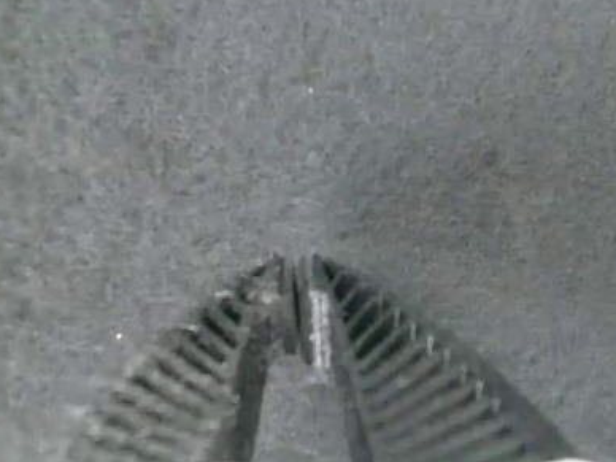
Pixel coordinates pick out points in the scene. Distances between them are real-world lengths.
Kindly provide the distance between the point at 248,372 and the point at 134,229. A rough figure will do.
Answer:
5 cm
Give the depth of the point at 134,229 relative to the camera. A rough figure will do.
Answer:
14 cm
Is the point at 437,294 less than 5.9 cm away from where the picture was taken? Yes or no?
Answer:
no
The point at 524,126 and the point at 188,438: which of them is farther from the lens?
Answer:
the point at 524,126
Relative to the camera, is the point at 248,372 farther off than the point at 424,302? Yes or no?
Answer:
no
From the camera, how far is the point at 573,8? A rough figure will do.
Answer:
12 cm
